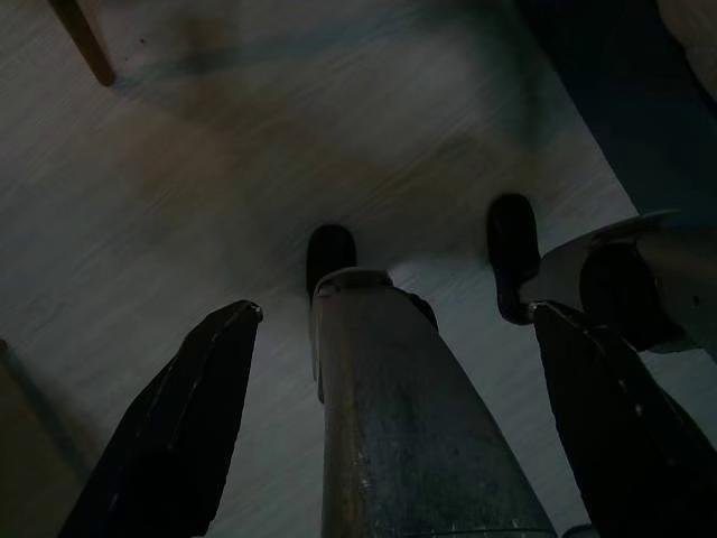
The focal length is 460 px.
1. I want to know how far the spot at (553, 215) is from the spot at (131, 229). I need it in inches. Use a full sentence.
The distance from the spot at (553, 215) to the spot at (131, 229) is 23.3 inches.
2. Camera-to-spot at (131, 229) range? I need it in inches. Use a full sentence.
The estimated depth of the spot at (131, 229) from the camera is 23.7 inches.
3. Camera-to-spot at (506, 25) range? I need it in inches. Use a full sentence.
The estimated depth of the spot at (506, 25) from the camera is 23.7 inches.
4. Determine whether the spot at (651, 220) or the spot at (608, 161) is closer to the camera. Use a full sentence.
Of the spot at (651, 220) and the spot at (608, 161), the one in front from the camera's view is the spot at (651, 220).
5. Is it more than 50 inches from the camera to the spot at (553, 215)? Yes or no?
No
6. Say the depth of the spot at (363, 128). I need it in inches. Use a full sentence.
The photo places the spot at (363, 128) at a depth of 24.0 inches.
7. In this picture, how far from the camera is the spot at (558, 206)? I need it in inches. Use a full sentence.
From where the picture was taken, the spot at (558, 206) is about 25.9 inches away.
